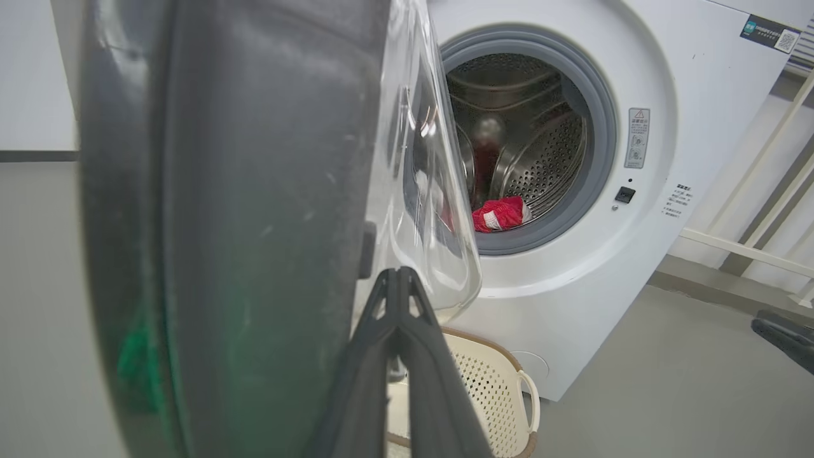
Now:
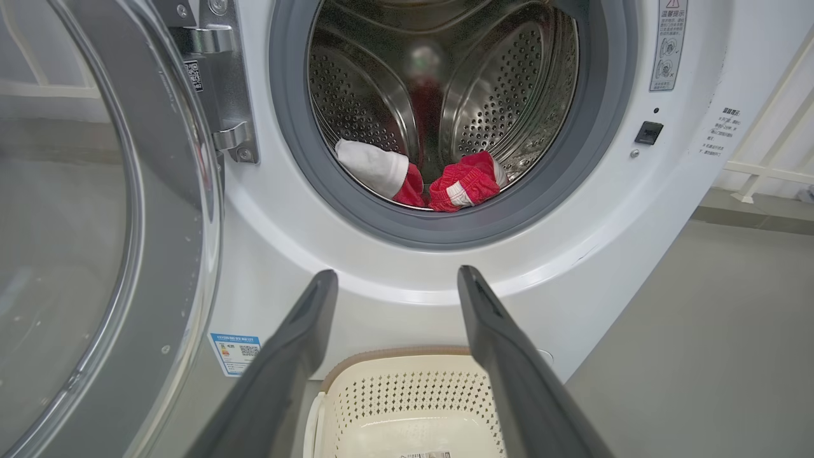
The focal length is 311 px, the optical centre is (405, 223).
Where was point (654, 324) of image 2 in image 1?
[664, 388]
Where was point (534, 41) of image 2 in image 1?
[577, 125]
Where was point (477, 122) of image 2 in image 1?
[523, 178]
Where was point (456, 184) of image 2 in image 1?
[491, 212]
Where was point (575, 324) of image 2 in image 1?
[569, 338]
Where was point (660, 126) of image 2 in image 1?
[633, 191]
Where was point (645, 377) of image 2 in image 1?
[640, 424]
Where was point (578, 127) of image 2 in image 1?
[576, 184]
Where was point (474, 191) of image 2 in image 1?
[503, 219]
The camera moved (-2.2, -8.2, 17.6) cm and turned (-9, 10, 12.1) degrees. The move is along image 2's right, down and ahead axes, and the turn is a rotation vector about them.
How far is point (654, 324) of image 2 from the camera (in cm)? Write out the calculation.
In image 1: (664, 388)
Lens distortion: too large to triangulate
Depth ≈ 68.8 cm
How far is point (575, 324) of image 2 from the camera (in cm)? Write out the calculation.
In image 1: (569, 338)
Lens distortion: small
Without the rotation = (569, 338) rotated by (9, -10, -12.1) degrees = (514, 252)
Parallax in y = 252 − 324 = -72 px
Pixels from centre = 252 − 223 = 29 px
Depth = (focal length × move down − pixels from centre × move ahead) ÷ parallax = (311 × (-8.2) − 29 × 17.6) ÷ (-72) = (-2550.2 − 510.4) ÷ (-72) = -3060.6 ÷ (-72) = 42.5 cm
